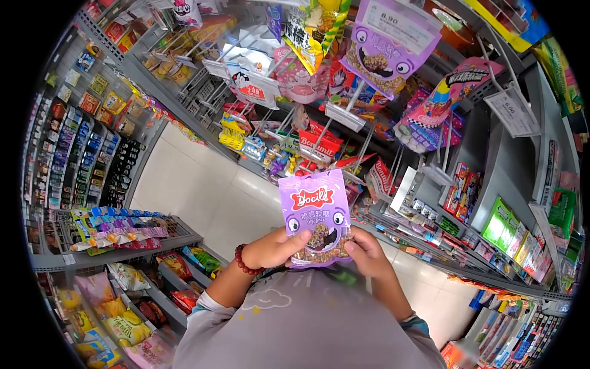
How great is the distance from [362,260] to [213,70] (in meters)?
0.44

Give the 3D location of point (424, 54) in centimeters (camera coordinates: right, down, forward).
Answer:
(13.9, -15.8, 15.4)

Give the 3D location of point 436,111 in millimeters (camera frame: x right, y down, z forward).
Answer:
(203, -117, 234)

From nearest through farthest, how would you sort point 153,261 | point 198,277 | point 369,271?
point 369,271
point 153,261
point 198,277

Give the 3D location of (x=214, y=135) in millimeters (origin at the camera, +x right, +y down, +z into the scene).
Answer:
(-634, -334, 1120)

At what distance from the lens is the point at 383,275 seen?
30.6 centimetres

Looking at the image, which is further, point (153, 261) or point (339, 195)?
point (153, 261)

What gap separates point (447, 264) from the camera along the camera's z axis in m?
1.18

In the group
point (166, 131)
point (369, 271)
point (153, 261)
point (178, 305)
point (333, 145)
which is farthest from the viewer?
point (166, 131)

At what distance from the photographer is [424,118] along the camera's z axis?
26.3cm

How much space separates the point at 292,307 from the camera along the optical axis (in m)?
0.26

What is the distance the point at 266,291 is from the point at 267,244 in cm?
9.6

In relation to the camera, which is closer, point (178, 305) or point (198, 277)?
point (178, 305)

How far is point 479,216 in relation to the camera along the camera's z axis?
221 mm

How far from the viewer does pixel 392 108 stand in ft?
2.05

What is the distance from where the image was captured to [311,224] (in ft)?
0.98

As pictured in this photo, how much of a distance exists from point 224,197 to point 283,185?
151.8 centimetres

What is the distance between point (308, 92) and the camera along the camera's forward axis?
17.45 inches

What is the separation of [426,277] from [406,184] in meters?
1.85

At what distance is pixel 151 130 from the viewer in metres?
1.49

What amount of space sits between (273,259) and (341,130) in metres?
0.65

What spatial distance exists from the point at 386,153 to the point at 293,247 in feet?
2.44

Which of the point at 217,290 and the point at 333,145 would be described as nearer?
the point at 217,290
